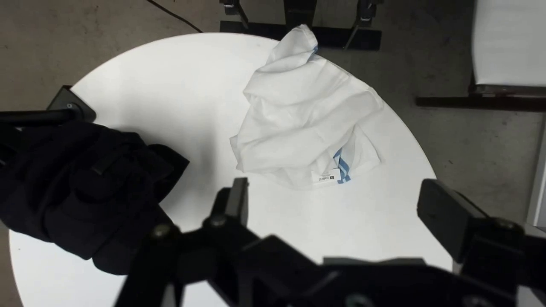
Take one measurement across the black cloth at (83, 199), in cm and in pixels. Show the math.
Actual span ≈ 14.1 cm
Opposite edges: (62, 248), (115, 130)
Span in pixels = √((115 − 62)² + (248 − 130)²) = 129 px
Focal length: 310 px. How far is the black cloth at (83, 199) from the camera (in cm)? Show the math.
Depth = focal length × actual span ÷ span in pixels = 310 × 14.1 ÷ 129 = 33.9 cm
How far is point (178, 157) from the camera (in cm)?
48.3
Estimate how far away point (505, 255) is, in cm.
9.3
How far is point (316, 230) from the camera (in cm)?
59.0
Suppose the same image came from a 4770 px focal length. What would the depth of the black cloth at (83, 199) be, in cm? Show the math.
Depth = focal length × actual span ÷ span in pixels = 4770 × 14.1 ÷ 129 = 521.4 cm
